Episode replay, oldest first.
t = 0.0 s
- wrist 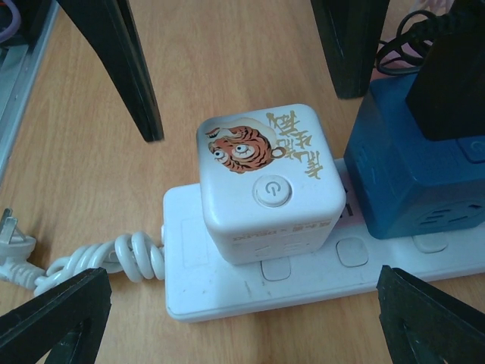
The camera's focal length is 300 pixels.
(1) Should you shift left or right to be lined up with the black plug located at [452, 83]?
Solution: right
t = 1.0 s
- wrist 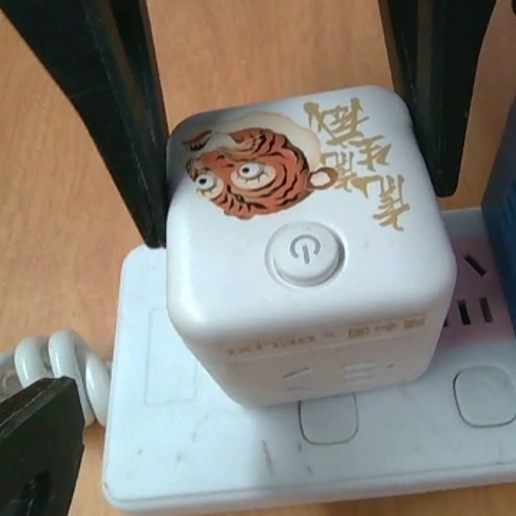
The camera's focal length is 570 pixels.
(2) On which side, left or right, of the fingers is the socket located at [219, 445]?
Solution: left
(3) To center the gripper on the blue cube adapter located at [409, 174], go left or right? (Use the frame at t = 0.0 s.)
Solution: right
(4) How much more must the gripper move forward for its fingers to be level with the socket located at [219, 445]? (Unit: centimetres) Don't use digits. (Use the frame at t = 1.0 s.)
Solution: three centimetres
